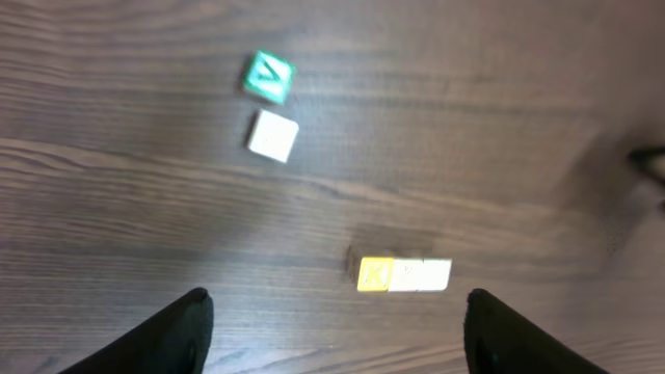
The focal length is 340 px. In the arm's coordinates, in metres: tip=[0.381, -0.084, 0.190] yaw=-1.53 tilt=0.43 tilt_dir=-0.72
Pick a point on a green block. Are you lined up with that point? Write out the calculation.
Green block: at (271, 72)
Where the gripper would land: (260, 193)
Offset right in the image ≈ 0.006 m
Offset up in the image ≈ 0.093 m
Image right, in the arm's axes = (cos(yaw), sin(yaw)) = (cos(-1.53), sin(-1.53)) = (0.041, -0.999)
Image up, in the arm's axes = (-sin(yaw), cos(yaw)) = (0.999, 0.041)
Move = offset right · image right + offset up · image up = 0.006 · (0.041, -0.999) + 0.093 · (0.999, 0.041) = (0.093, -0.002) m
Goal = tip + move = (0.381, -0.084) + (0.093, -0.002) = (0.474, -0.086) m
Distance to move = √(0.093² + (-0.002)²) = 0.093 m
Lined up (within 0.02 m)? 0.093 ≥ 0.02, so no
